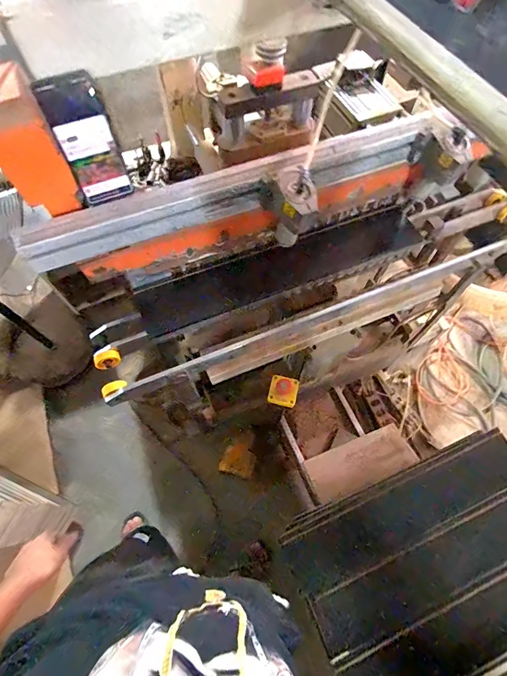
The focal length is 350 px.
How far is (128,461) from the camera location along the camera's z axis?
158.2cm

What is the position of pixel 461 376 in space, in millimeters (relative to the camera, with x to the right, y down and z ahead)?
(1014, 185, 1723)

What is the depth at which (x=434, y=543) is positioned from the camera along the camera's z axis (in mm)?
832

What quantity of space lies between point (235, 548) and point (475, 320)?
1573mm

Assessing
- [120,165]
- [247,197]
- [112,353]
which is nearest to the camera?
[120,165]

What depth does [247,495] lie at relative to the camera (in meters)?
1.515

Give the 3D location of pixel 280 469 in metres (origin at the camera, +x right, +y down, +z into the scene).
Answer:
(0.115, 0.564, 1.522)

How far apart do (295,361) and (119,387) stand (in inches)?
23.05

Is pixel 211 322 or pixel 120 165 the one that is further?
pixel 211 322

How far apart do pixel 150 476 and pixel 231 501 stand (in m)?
0.377

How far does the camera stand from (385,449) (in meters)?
1.272

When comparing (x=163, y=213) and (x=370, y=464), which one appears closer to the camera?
(x=163, y=213)

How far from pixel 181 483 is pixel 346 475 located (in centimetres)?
73.4

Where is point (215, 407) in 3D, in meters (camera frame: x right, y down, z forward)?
(-0.122, 0.223, 1.136)

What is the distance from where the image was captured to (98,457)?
1568mm

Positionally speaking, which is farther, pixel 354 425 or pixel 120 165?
pixel 354 425

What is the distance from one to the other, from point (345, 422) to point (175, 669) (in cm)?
113.6

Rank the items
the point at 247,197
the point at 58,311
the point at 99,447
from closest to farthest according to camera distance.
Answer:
the point at 247,197 < the point at 99,447 < the point at 58,311

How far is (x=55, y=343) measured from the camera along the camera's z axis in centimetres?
171.8

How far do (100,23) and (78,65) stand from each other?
5.7 cm

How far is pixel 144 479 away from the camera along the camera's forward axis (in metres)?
1.572

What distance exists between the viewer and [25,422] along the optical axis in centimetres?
155.7

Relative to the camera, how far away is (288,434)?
1287mm
